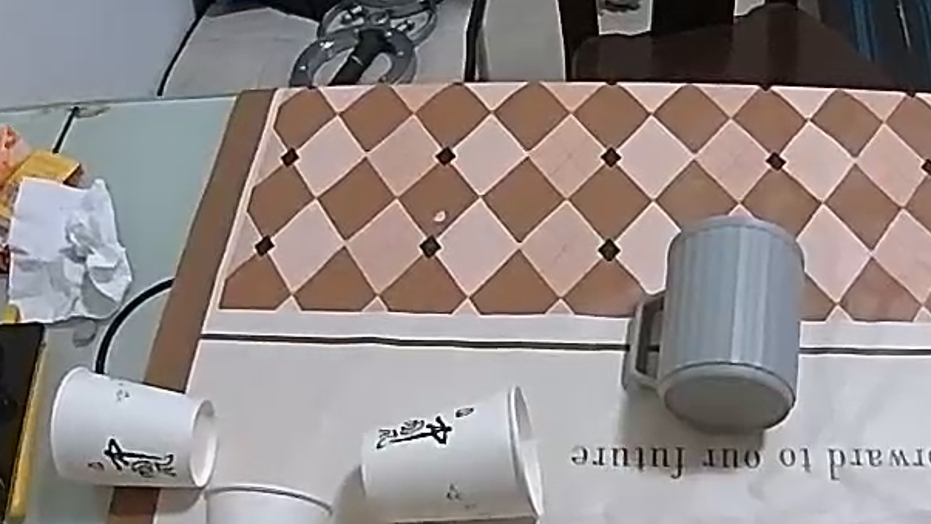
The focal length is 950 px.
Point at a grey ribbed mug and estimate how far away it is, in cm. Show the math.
Location: (714, 343)
Edges: (706, 428), (723, 217)
Apparent span = √((723 − 706)² + (428 − 217)²) = 212 px
True span ≈ 12.7 cm
Distance = focal length × true span / apparent span = 950 × 12.7 / 212 = 56.9 cm
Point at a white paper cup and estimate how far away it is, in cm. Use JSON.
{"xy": [122, 435], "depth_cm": 52.7}
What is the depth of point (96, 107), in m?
0.785
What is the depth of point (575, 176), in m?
0.706
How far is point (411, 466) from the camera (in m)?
0.515
